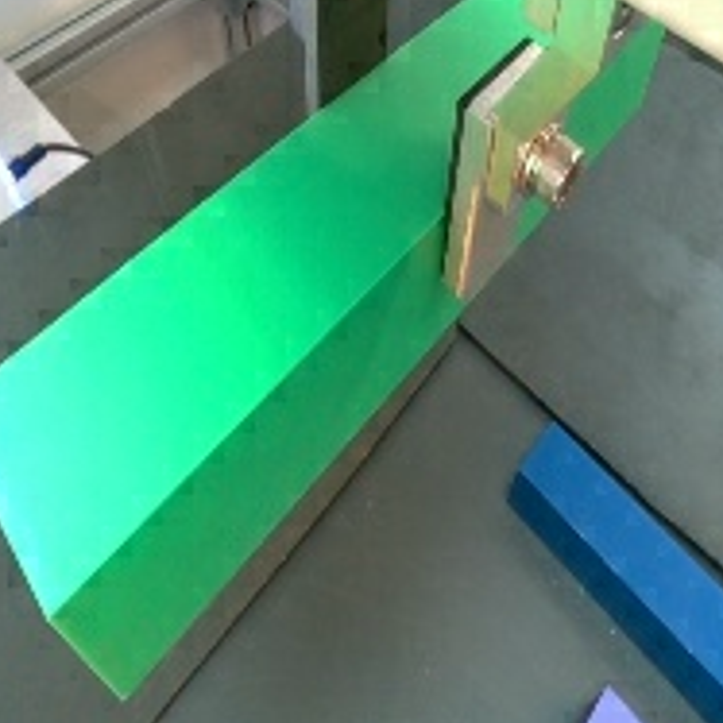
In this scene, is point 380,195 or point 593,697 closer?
point 380,195

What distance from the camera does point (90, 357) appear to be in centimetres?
12.1

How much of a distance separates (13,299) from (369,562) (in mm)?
230

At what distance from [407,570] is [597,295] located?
7.26 inches

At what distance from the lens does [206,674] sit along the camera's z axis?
0.358 metres

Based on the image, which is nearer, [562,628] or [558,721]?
[558,721]

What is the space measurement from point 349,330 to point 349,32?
0.063 m

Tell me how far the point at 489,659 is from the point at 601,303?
0.609 ft

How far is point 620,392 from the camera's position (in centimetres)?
40.3

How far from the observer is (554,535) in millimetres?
377

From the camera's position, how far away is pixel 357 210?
0.142 m

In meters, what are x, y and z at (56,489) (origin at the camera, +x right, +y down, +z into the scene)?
(-0.054, 0.017, 0.109)

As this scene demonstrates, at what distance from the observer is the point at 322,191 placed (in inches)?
5.67

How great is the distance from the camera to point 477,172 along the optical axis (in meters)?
0.126

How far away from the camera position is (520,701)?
1.152 feet

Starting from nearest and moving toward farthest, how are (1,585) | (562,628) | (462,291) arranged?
(462,291) → (1,585) → (562,628)

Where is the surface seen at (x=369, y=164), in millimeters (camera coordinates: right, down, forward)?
(2, -37, 149)

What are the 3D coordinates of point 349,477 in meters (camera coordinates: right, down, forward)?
(-0.008, 0.058, 0.412)

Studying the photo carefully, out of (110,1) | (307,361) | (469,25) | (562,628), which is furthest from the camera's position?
(110,1)

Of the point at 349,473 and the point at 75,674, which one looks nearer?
the point at 75,674

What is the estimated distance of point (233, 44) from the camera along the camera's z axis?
848mm

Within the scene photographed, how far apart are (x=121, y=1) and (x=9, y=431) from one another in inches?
27.11

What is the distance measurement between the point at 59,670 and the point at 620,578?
301 millimetres
